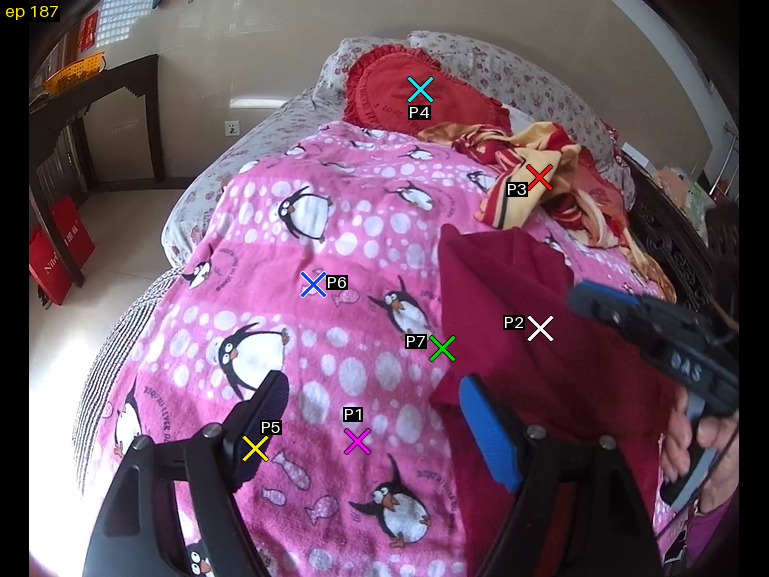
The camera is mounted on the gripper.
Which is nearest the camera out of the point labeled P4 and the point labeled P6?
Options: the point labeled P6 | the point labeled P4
the point labeled P6
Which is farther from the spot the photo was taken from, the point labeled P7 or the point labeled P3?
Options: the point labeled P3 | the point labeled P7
the point labeled P3
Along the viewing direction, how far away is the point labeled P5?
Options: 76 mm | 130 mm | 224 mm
76 mm
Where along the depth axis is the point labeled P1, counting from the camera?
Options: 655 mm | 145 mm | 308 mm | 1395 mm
145 mm
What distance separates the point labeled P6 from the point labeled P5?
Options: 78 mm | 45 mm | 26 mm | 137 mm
137 mm
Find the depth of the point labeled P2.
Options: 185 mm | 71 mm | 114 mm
185 mm
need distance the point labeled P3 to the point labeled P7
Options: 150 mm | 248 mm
248 mm
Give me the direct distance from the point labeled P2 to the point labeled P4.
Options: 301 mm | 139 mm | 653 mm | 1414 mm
653 mm
